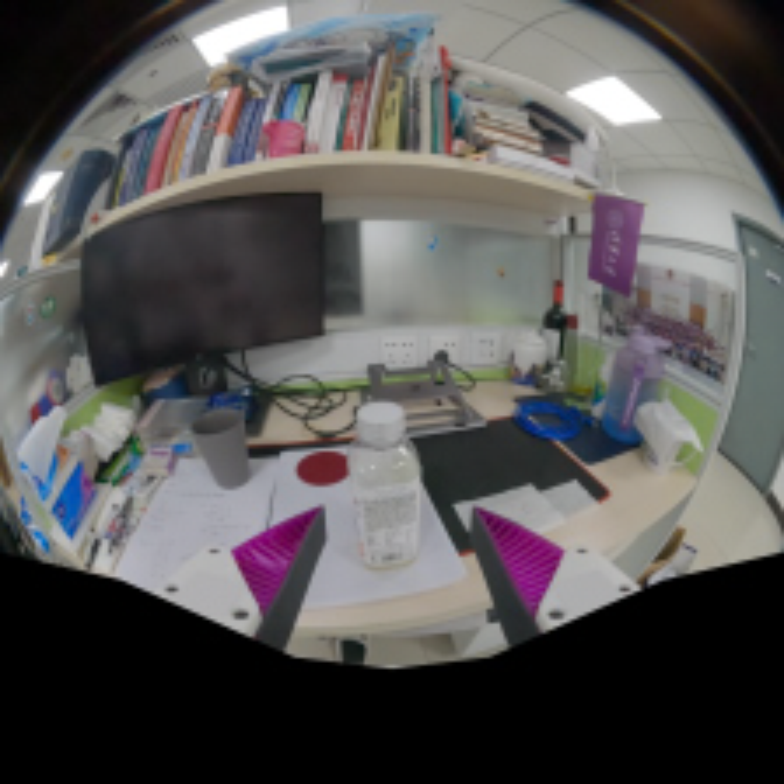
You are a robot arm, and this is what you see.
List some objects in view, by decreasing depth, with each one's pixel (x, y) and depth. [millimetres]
- dark wine bottle: [554, 323], 715 mm
- blue cable coil: [572, 418], 573 mm
- black desk mat: [498, 456], 483 mm
- red round coaster: [320, 470], 453 mm
- black monitor: [176, 285], 446 mm
- purple pennant flag: [617, 222], 392 mm
- gray cup: [218, 435], 351 mm
- white paper sheet: [190, 512], 340 mm
- white paper sheet: [341, 575], 285 mm
- clear plastic bottle: [383, 460], 236 mm

